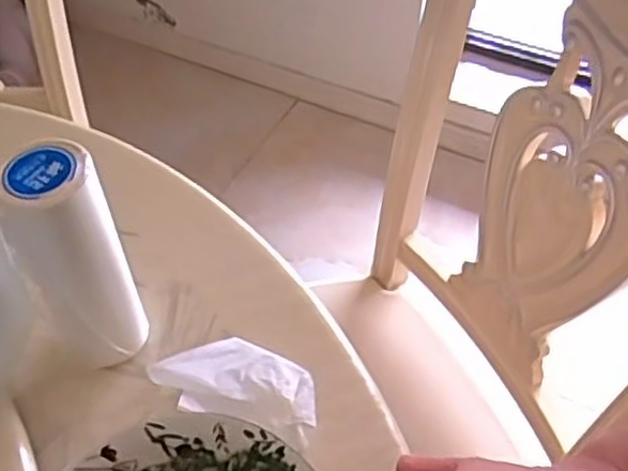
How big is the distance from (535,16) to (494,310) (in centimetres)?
88.2

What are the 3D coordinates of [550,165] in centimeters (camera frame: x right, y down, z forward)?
(23.5, -7.0, 75.4)

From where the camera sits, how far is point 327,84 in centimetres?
170.1

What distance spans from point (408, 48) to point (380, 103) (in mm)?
134

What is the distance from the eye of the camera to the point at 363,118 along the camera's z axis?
1.689 m

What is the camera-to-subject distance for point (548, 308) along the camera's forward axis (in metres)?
0.794

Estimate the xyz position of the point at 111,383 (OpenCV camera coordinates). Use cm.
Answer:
(-16.4, 12.0, 60.7)

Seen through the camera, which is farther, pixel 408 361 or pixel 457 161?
pixel 457 161

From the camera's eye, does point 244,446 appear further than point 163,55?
No

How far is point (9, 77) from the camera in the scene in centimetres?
172.2

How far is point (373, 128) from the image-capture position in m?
1.662

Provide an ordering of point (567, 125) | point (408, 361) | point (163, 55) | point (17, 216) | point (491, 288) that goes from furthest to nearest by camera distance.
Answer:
1. point (163, 55)
2. point (408, 361)
3. point (491, 288)
4. point (567, 125)
5. point (17, 216)

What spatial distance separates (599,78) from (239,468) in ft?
1.496

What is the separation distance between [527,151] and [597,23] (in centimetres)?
15.1

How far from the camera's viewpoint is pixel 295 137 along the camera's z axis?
1664 mm

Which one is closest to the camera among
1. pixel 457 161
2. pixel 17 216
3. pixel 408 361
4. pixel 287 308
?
pixel 17 216

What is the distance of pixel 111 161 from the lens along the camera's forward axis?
0.744m

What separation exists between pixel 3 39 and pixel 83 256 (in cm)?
128.6

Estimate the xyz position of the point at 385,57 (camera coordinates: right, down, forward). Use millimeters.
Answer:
(153, -380, 1609)

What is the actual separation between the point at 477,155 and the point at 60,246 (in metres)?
1.224

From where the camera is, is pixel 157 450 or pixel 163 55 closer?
pixel 157 450

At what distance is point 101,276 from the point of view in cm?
56.3

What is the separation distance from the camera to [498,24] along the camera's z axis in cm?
156.7
